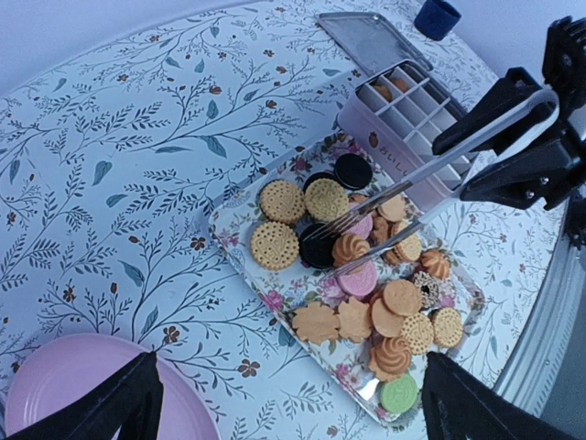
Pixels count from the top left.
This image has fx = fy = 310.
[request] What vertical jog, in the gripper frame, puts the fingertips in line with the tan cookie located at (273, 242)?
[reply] Shift 6 centimeters down.
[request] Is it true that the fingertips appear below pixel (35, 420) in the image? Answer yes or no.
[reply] No.
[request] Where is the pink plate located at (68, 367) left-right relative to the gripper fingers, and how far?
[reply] Left by 19 centimeters.
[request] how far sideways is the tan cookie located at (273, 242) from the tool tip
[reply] Left by 2 centimeters.
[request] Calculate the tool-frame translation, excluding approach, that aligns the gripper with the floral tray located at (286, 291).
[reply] Left by 1 centimeter, down by 10 centimeters.
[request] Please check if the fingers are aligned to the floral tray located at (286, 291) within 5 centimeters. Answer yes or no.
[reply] No.
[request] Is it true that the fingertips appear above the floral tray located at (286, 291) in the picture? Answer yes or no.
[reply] No.
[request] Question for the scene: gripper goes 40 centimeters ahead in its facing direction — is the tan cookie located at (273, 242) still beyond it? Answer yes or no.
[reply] No.
